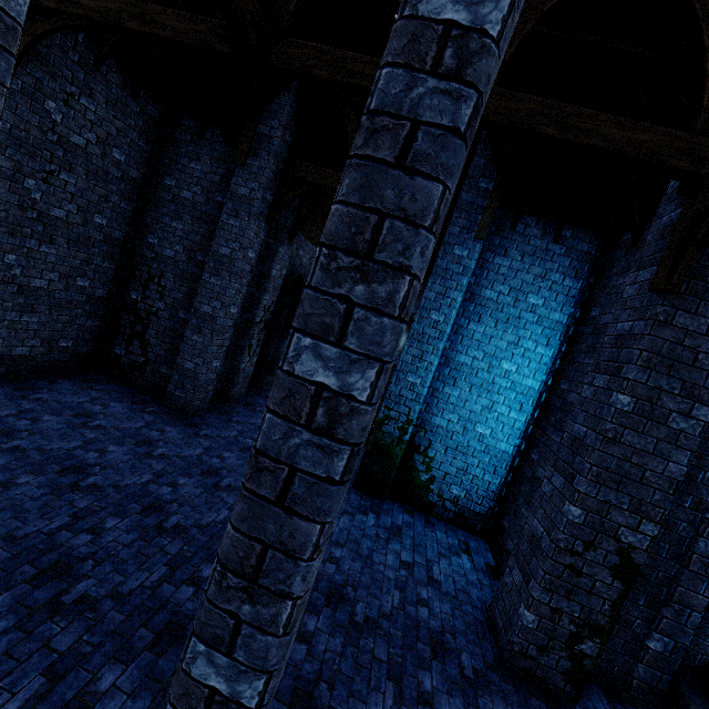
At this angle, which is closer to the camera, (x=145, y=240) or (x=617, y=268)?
(x=617, y=268)

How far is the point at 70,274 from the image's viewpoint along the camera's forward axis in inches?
323

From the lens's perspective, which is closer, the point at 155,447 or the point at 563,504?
the point at 563,504

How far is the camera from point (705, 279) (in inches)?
165

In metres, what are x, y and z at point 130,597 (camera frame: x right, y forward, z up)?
(-2.48, 3.92, -2.69)

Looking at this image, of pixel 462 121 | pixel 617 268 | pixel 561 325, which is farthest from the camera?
pixel 561 325

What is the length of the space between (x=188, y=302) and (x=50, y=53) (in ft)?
16.7

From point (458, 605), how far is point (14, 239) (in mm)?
10448

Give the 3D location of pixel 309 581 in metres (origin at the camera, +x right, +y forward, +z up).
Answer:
(-0.22, 1.76, -1.13)

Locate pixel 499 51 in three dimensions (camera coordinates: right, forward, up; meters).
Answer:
(0.62, 1.52, 1.30)

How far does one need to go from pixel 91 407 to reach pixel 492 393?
29.1 feet

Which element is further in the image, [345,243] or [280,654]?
[280,654]

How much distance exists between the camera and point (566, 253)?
7637 millimetres

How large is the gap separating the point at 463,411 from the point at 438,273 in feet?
10.4

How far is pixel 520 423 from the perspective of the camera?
7.91 metres

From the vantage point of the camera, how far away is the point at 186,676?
1799 mm

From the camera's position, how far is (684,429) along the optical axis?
429cm

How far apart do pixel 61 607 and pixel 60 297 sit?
23.3 ft

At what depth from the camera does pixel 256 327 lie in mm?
10797

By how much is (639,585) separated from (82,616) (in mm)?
6819

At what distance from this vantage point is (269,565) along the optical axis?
5.58 feet

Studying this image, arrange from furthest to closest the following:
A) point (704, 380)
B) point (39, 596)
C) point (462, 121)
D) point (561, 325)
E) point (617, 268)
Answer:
point (561, 325)
point (617, 268)
point (704, 380)
point (39, 596)
point (462, 121)

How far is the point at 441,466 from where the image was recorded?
8234mm
